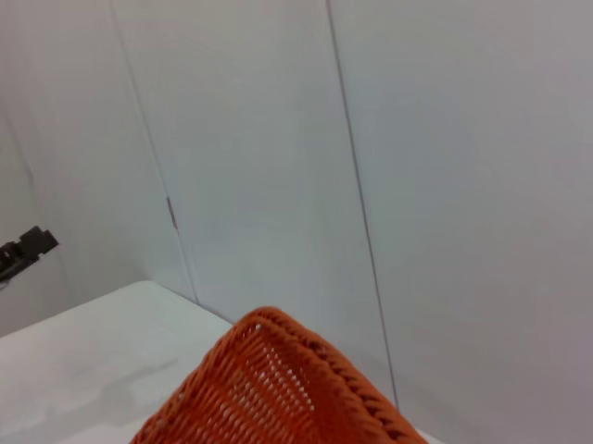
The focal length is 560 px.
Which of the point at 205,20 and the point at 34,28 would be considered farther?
the point at 34,28

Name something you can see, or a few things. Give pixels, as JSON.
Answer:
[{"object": "basket", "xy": [278, 388]}]

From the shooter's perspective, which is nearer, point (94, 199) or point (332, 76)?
point (332, 76)

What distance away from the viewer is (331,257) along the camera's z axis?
50.6cm

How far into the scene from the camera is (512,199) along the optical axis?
0.340m

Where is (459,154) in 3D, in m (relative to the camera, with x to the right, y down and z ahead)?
(0.100, -0.044, 0.361)

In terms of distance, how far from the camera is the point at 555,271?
0.329m

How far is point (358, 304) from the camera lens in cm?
49.9

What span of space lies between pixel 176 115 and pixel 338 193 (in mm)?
277

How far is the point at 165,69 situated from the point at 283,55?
0.740ft

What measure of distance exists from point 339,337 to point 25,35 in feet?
2.614

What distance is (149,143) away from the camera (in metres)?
0.741

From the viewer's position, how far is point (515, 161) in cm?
33.1

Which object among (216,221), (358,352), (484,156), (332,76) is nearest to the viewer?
(484,156)

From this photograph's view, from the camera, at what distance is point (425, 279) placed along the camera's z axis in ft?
1.369

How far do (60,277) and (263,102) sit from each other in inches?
40.27

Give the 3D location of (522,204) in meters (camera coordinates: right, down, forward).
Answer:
(0.131, -0.011, 0.336)

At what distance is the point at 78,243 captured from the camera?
1180mm
